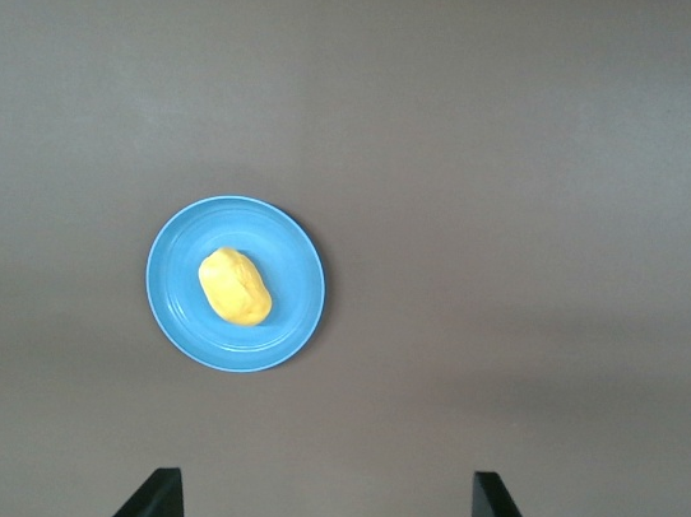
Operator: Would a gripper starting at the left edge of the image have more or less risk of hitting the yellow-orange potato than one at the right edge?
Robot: more
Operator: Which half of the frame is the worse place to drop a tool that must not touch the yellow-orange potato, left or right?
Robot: left
